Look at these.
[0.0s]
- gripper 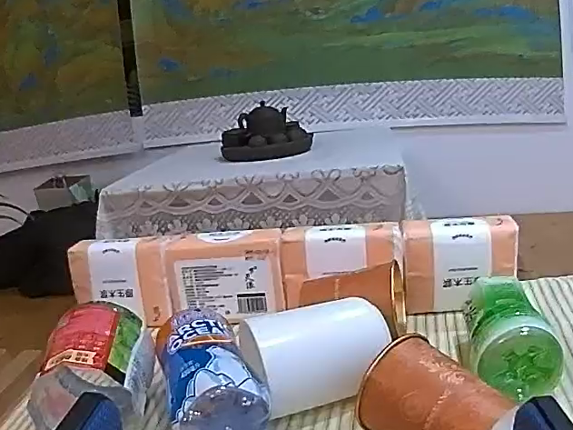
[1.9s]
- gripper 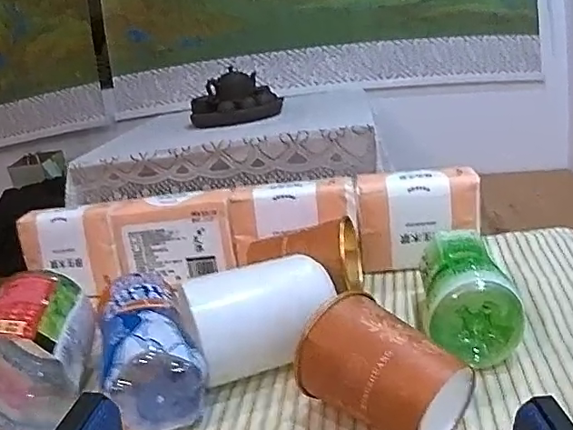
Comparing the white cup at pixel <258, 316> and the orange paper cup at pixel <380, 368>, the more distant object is the white cup.
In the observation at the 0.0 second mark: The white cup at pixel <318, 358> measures 7.0 cm across.
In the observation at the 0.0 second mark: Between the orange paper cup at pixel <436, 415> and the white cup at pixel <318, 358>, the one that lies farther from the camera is the white cup.
